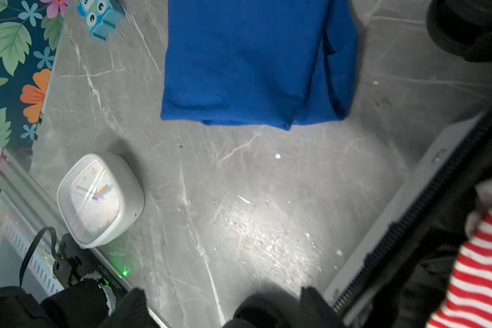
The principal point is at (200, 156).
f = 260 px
**From the spot where the gripper fingertips meet, where is the white clock? I want three numbers in centimeters, along the camera axes x right, y down, z forward.**
-13.8, 0.0, 20.7

**From the gripper's fingertips, what is the position of the blue owl, in centimeters? Axes: x right, y down, z forward.**
-14.7, -22.1, 22.0

